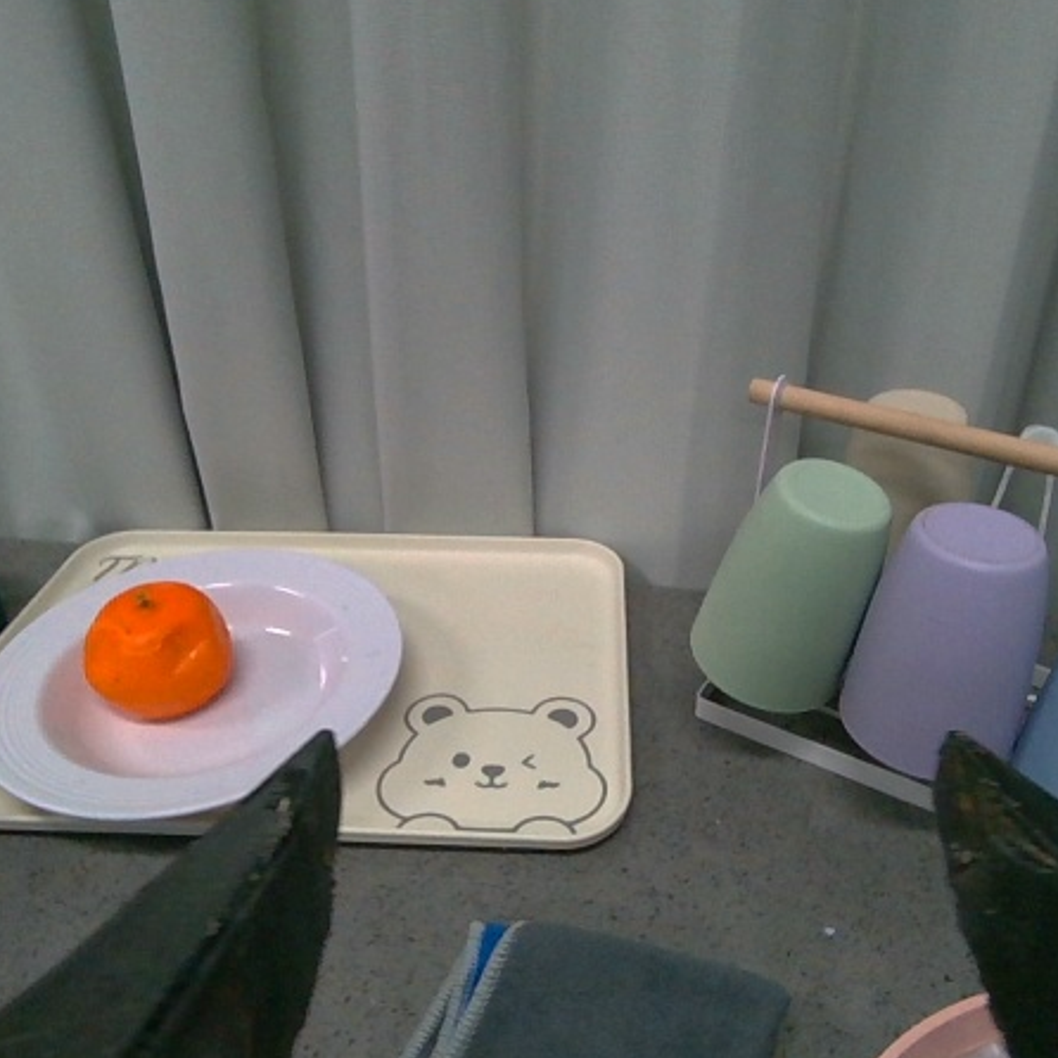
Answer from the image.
Operator: In this image, is the orange narrower than 20 centimetres?
Robot: yes
Operator: For this image, determine the depth of the orange. Report lengths in cm.
Robot: 49.3 centimetres
Operator: Estimate how far from the lens the plate is. Report lengths in cm.
Robot: 55.2 centimetres
Operator: How much is the distance from the plate at pixel (292, 674) to the orange at pixel (157, 648) (cm)?
Robot: 8.4 centimetres
